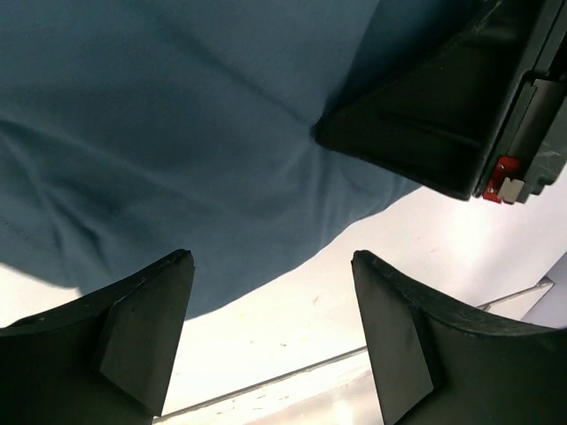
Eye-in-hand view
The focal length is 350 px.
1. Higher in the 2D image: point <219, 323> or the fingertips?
the fingertips
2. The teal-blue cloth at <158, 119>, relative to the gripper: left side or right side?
left
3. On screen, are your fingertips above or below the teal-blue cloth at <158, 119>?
below
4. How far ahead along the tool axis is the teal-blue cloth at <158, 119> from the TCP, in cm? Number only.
5.0
